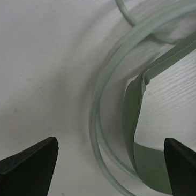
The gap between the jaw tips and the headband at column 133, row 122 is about 0.9 inches.
